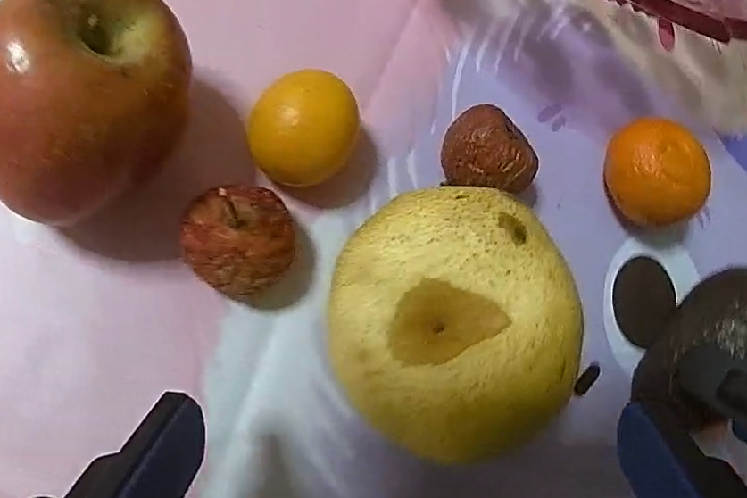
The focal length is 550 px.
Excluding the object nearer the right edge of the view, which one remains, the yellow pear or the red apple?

the red apple

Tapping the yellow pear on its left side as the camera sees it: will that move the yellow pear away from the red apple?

yes

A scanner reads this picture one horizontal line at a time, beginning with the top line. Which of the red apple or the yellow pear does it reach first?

the red apple

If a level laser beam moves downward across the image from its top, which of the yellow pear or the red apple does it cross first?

the red apple

